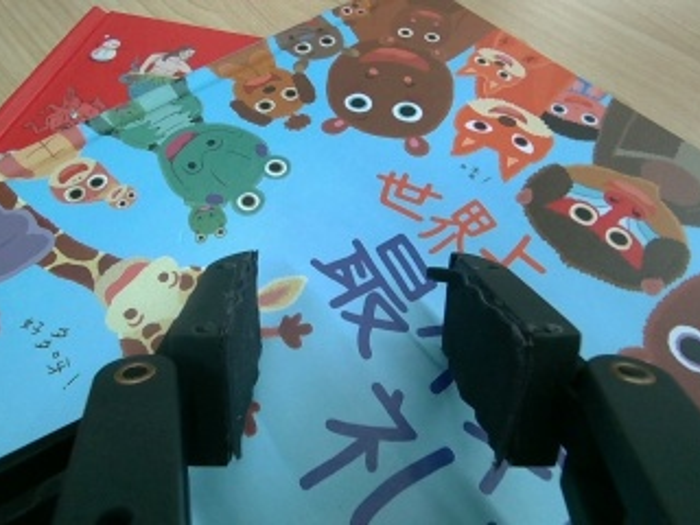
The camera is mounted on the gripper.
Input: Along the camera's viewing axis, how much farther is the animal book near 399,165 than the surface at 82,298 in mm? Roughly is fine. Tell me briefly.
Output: Just about 31 millimeters.
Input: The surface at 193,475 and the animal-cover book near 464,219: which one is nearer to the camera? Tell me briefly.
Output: The closer one is the surface at 193,475.
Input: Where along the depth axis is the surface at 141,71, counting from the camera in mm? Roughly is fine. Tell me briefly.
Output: Maybe 170 millimeters.
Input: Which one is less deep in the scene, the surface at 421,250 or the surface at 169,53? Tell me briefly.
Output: It's the surface at 421,250.
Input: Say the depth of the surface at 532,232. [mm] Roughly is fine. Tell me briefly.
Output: It's about 132 millimeters away.
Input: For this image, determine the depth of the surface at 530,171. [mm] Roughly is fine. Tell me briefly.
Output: Roughly 143 millimeters.
